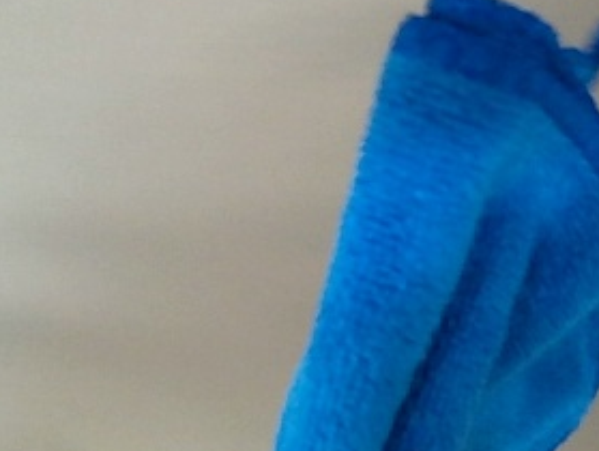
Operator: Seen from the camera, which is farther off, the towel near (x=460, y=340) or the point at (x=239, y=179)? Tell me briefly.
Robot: I think the point at (x=239, y=179).
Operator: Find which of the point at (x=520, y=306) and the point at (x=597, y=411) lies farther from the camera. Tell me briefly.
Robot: My answer is the point at (x=597, y=411).
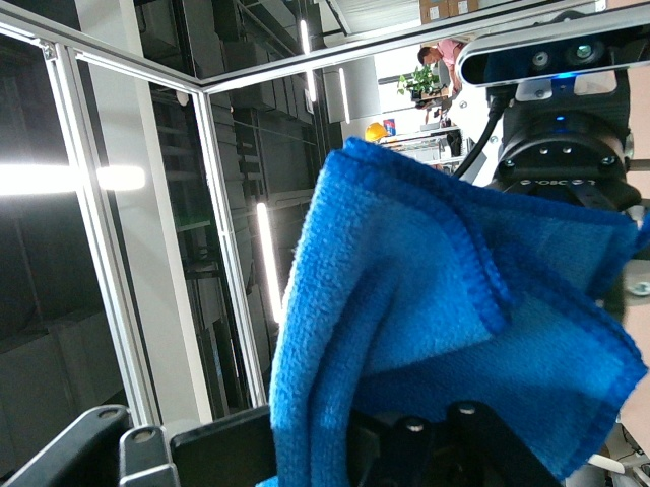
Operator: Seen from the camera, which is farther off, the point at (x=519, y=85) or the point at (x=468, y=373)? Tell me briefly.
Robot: I think the point at (x=519, y=85).
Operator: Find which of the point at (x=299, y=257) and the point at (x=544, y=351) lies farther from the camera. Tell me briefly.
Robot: My answer is the point at (x=544, y=351).
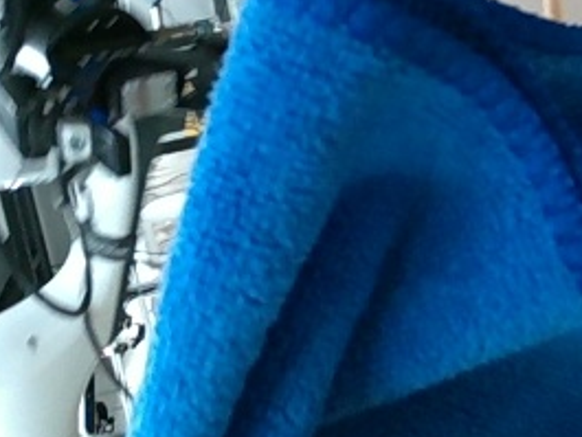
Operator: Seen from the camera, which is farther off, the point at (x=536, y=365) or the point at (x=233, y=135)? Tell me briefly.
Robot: I think the point at (x=536, y=365).
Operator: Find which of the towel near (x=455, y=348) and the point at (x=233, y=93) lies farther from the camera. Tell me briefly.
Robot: My answer is the towel near (x=455, y=348).
